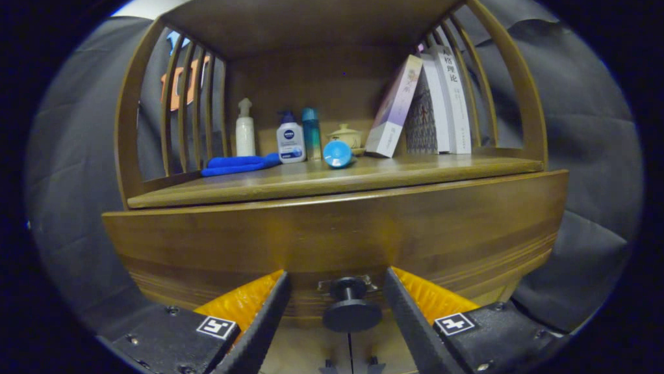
Prompt: Between the spot at pixel (x=248, y=267) and the lotion bottle near (x=290, y=137), which is further from where the shot was taken?
Response: lotion bottle near (x=290, y=137)

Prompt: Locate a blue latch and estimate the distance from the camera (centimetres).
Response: no blue latch in view

Prompt: Give a pixel on a wooden cabinet, and its distance along the optical axis in centimetres.
Response: (x=336, y=239), 13.7 cm

Prompt: Report the depth difference of the spot at pixel (x=295, y=49) with respect to the folded blue cloth near (x=239, y=164). I need it in centimetres.
Response: 8.0

